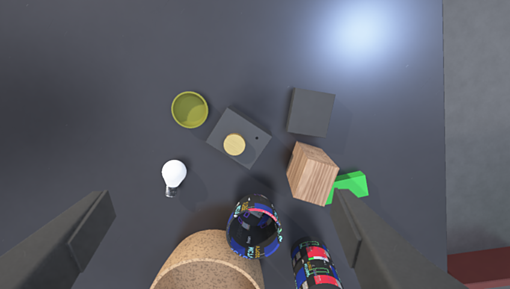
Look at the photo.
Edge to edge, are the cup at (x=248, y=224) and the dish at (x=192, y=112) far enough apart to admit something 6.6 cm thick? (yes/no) yes
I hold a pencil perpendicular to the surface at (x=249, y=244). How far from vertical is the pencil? around 85 degrees
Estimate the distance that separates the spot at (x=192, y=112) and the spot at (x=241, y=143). around 9.6 cm
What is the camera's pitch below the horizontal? around 77 degrees
